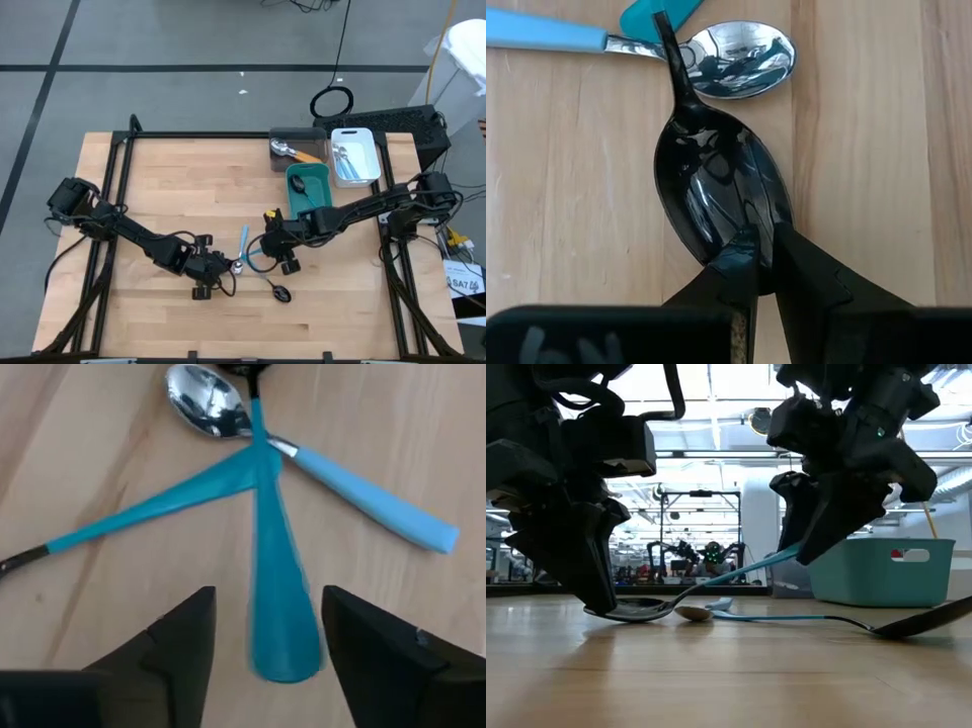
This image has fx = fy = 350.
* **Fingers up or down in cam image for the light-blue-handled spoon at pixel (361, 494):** up
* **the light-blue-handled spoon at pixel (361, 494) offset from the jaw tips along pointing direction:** 2.8 in
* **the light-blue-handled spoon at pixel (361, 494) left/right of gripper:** right
